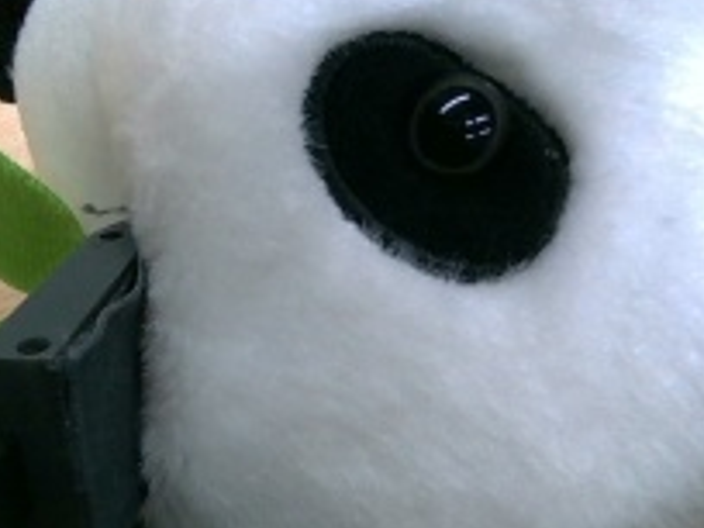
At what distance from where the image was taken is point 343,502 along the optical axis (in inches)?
3.20

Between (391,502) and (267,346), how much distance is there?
0.022 metres

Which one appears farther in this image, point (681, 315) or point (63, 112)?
point (63, 112)

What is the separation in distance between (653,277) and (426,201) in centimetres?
2.5

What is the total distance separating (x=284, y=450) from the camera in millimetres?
83

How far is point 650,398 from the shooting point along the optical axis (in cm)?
7.4

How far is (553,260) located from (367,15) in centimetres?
3.3

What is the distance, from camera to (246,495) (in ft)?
0.281

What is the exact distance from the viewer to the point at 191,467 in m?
0.078

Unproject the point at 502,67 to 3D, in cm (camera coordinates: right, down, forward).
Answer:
(1.6, -2.1, 7.9)

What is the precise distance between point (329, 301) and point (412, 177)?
16mm

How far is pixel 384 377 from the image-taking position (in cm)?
7.9

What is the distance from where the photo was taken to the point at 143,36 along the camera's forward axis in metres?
0.089

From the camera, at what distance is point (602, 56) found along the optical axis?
0.078 meters

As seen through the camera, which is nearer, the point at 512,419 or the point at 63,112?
the point at 512,419

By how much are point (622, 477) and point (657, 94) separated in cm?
3.9

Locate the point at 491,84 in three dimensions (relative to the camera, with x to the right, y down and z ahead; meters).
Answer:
(0.015, -0.019, 0.080)

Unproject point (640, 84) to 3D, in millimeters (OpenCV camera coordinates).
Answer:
(30, -19, 78)

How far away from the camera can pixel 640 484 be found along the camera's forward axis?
7.3 cm

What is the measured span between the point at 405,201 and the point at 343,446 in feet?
0.090
